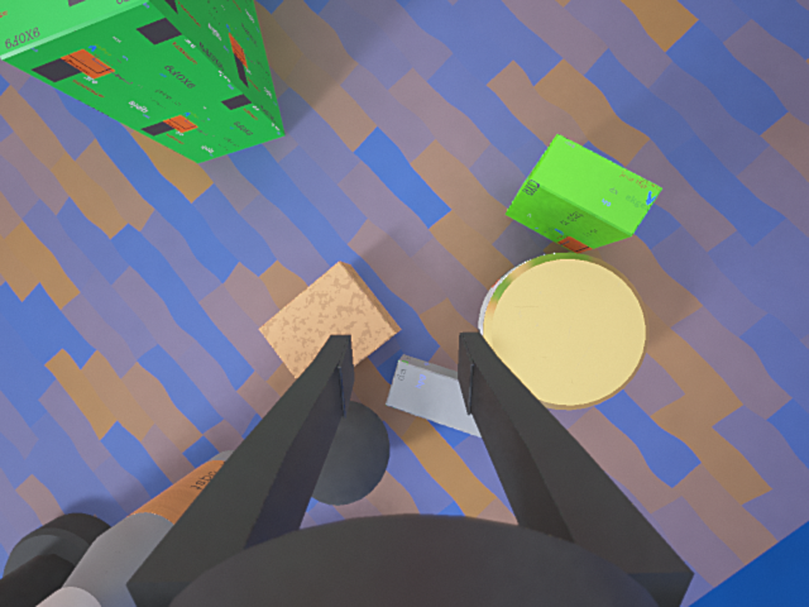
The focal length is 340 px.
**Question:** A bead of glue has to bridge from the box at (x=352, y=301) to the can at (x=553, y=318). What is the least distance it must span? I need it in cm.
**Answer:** 5.0

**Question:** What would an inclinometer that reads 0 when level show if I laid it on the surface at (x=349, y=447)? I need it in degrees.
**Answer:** 37

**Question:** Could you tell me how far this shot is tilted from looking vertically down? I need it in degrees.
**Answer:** 7

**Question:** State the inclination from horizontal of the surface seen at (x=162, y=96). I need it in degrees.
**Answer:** 90

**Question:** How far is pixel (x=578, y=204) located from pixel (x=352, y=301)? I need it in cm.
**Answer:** 12.7

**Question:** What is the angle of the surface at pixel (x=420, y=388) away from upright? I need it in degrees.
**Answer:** 90

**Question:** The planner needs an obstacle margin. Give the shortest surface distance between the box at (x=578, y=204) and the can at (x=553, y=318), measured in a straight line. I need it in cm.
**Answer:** 0.6

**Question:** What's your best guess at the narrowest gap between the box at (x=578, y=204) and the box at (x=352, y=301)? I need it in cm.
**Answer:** 9.7

